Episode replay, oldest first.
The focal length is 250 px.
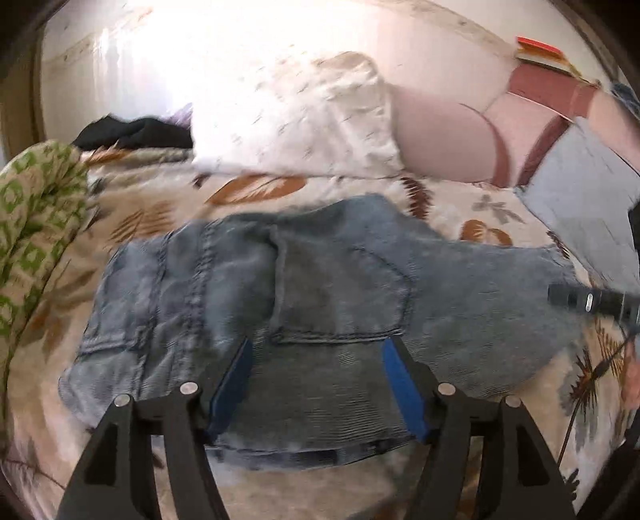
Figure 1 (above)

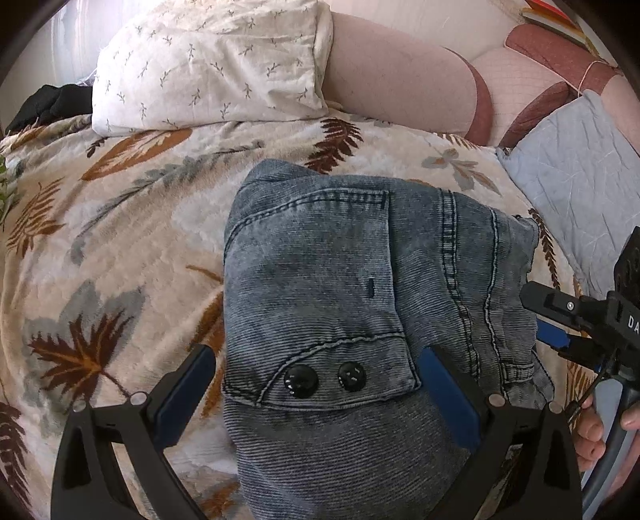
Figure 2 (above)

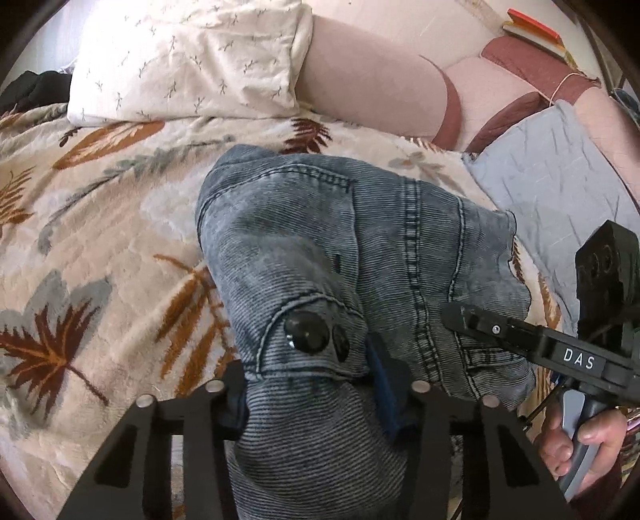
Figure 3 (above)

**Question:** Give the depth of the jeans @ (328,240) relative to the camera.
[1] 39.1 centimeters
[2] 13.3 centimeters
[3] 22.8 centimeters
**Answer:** 2

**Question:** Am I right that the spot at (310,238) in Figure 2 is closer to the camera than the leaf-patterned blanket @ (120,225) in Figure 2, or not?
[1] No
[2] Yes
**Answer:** 2

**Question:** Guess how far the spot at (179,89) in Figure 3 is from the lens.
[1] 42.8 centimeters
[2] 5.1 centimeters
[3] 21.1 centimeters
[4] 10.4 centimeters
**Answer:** 3

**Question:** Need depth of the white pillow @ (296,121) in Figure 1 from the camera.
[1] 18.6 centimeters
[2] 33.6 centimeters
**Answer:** 2

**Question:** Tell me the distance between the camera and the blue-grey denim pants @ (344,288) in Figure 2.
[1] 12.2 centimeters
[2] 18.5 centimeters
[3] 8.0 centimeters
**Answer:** 1

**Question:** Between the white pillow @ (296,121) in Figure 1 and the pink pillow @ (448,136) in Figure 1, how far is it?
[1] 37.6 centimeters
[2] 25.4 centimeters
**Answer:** 1

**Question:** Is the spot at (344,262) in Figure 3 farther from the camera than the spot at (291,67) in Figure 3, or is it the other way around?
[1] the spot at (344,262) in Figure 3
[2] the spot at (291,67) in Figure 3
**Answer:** 2

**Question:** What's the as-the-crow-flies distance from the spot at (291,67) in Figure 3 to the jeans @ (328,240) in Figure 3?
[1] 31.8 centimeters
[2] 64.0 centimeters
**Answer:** 1

